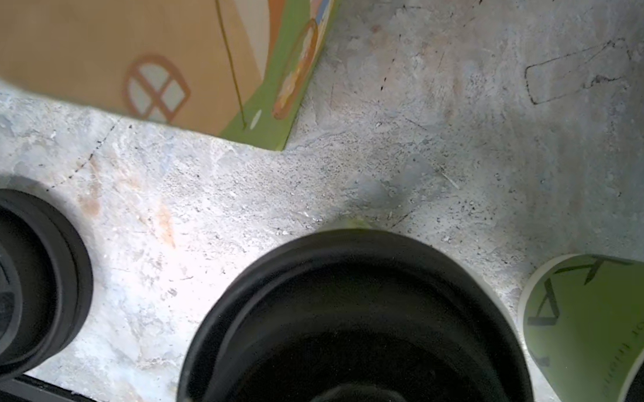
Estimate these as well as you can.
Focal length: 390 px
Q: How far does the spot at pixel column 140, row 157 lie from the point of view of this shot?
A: about 21.3 cm
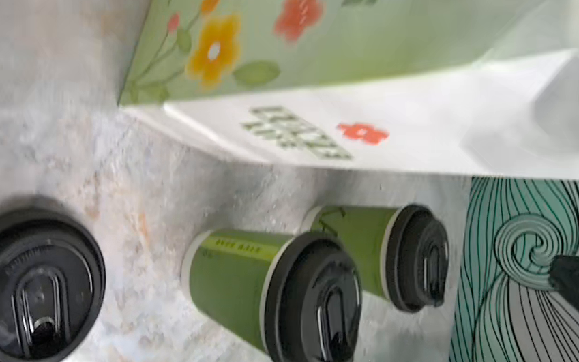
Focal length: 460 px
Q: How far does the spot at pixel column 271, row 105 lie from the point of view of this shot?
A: about 22.5 cm
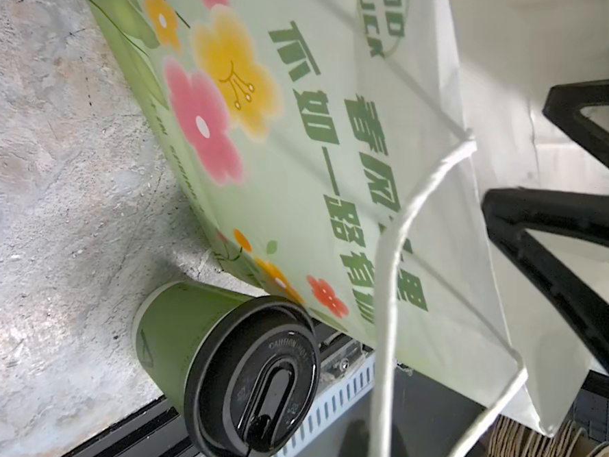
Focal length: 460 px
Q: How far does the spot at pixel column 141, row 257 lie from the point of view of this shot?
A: about 34.1 cm
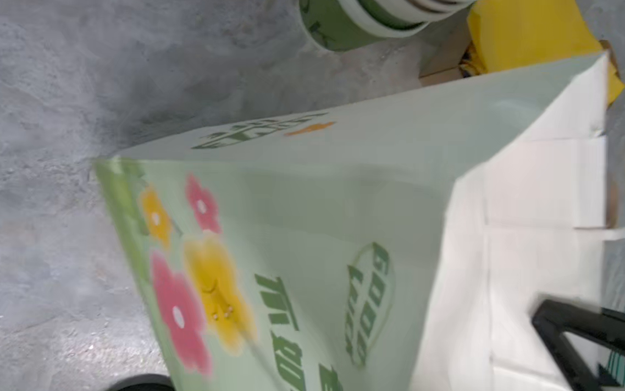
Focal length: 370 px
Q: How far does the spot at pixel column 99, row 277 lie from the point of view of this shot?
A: about 31.0 cm
